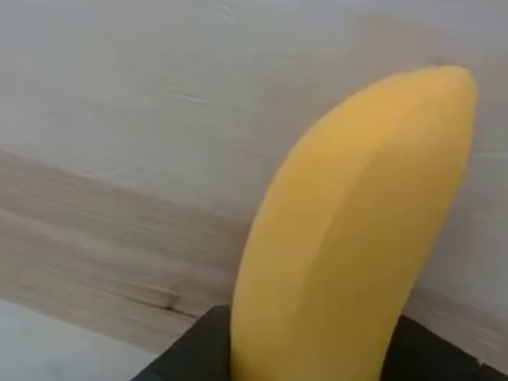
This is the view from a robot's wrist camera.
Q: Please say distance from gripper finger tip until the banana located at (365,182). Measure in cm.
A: My estimate: 4.5 centimeters.
